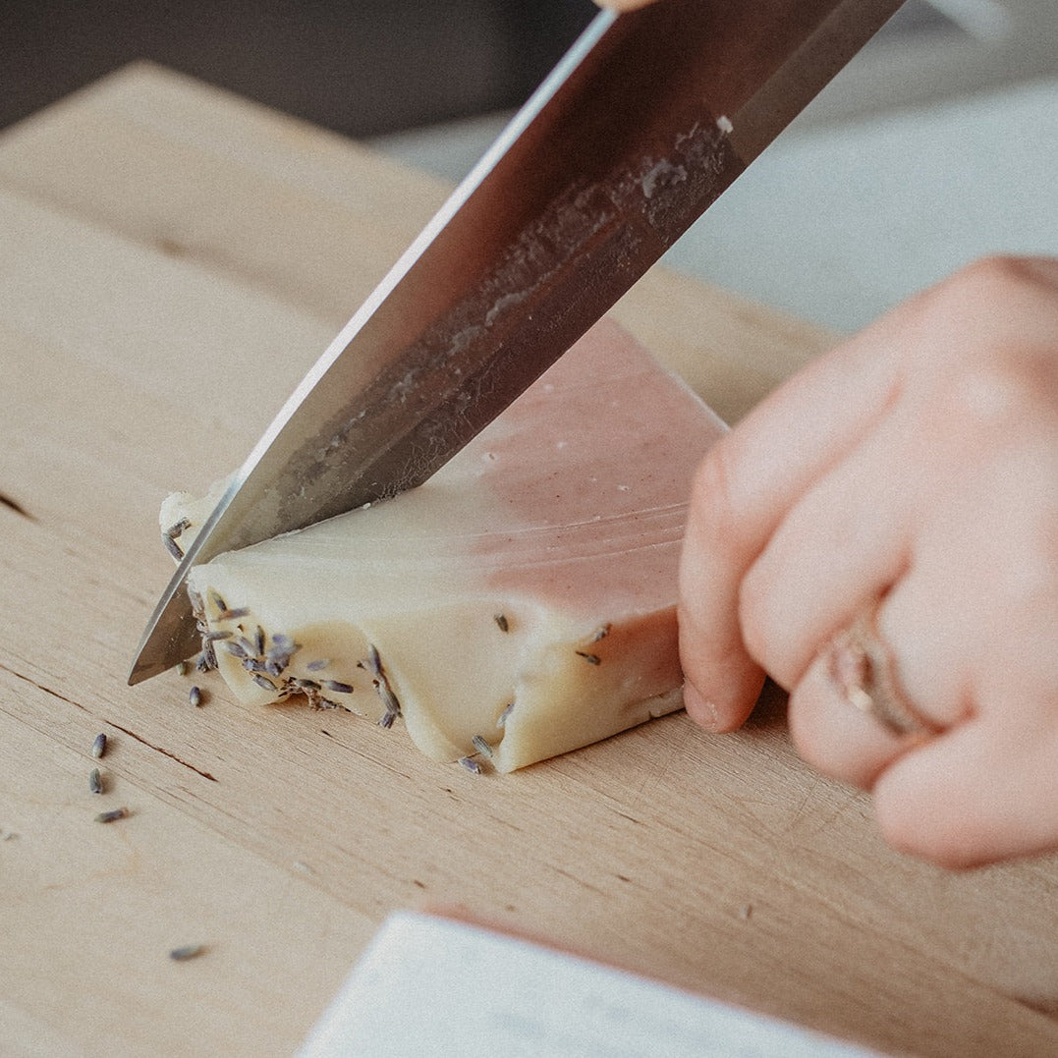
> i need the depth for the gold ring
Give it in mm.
257 mm
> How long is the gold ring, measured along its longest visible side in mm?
16 mm
